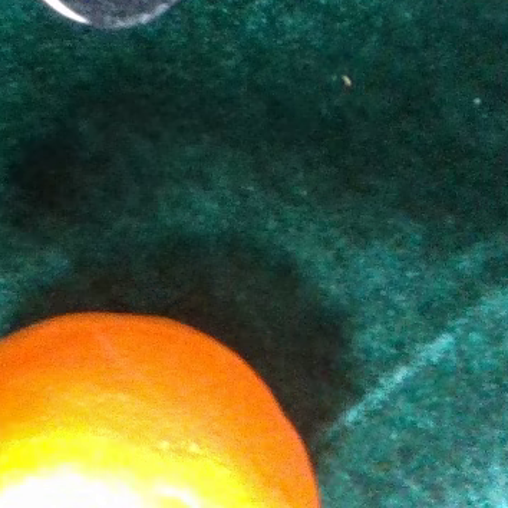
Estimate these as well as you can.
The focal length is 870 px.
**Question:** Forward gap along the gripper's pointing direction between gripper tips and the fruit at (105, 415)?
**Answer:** ~0.2 in

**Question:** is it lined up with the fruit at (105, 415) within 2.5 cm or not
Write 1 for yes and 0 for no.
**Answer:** 1

